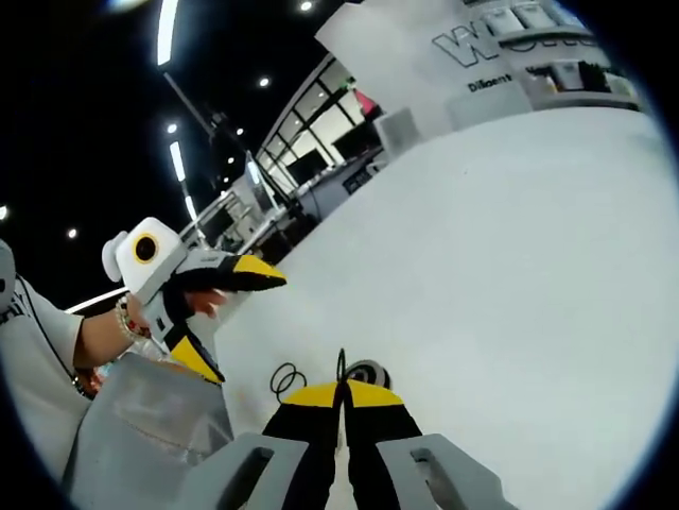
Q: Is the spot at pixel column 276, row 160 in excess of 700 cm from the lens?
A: no
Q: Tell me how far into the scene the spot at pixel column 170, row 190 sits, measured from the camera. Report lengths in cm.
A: 329.9 cm from the camera.
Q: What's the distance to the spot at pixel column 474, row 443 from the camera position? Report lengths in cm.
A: 8.7 cm.
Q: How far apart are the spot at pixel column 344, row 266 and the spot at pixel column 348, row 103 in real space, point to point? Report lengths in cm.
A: Around 365.7 cm.
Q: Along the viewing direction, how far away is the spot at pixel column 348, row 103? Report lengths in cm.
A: Maybe 286.1 cm.
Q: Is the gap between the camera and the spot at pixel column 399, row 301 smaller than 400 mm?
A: yes
